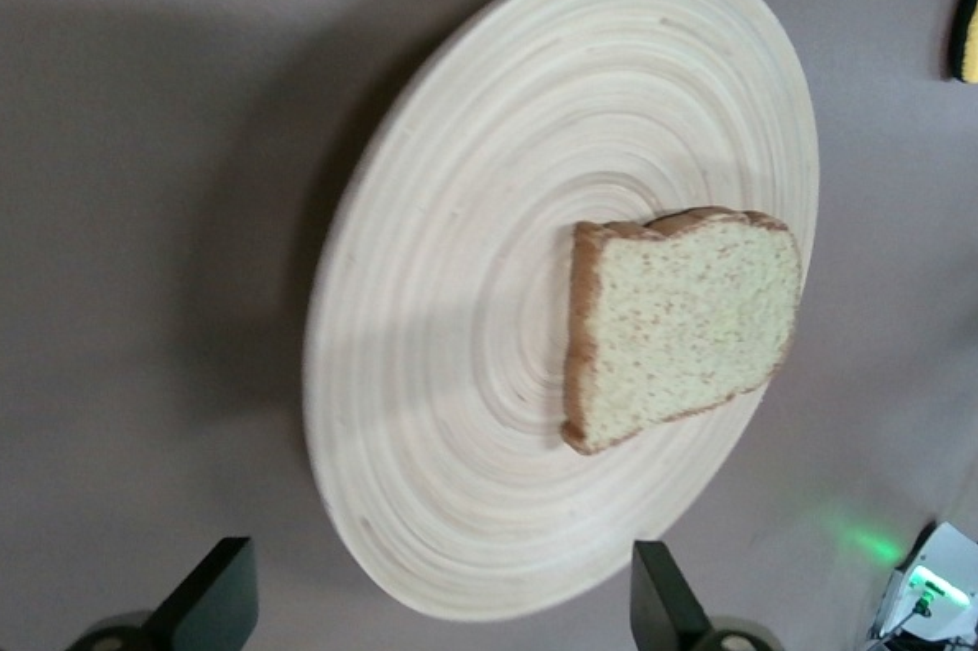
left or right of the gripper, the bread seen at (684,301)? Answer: Right
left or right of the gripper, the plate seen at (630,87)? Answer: Right
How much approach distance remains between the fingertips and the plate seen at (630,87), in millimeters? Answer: 116 millimeters
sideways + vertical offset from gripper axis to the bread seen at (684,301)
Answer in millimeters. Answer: 112 millimeters to the right and 66 millimeters up
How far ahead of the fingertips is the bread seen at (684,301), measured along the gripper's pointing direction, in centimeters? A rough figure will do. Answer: 16 centimeters
